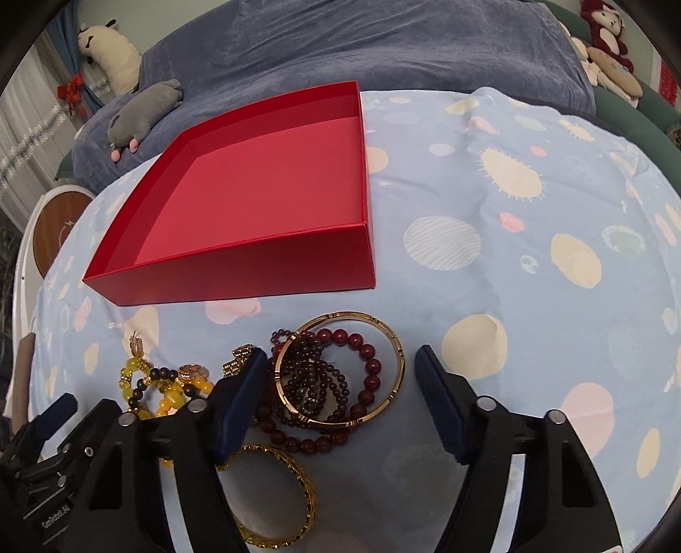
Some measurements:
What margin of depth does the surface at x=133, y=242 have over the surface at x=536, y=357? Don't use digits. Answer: Ten centimetres
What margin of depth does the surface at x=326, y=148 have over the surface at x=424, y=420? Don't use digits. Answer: Thirteen centimetres
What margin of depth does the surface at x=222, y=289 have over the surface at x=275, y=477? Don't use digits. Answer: Five centimetres
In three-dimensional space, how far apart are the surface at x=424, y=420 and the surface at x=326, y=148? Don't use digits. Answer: Twenty-four centimetres
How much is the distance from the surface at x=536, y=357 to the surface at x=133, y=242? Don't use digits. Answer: Thirty-four centimetres
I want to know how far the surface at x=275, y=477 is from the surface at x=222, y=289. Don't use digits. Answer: Eleven centimetres
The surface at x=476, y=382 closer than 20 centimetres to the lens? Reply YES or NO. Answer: YES
